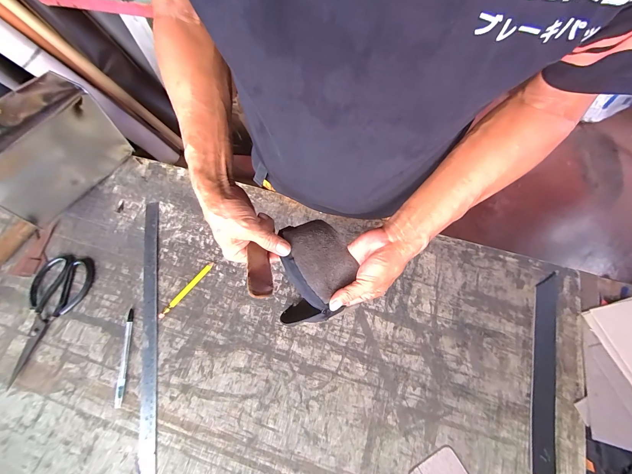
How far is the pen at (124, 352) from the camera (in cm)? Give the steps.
Edges: (131, 308), (118, 408)
Physical size across the view: about 16.9 cm
Size in pixels = sqrt((131 - 118)^2 + (408 - 308)^2) = 101 px
Focal length: about 270 px
Distance = focal length * physical size / size in pixels = 270 * 16.9 / 101 = 45.2 cm
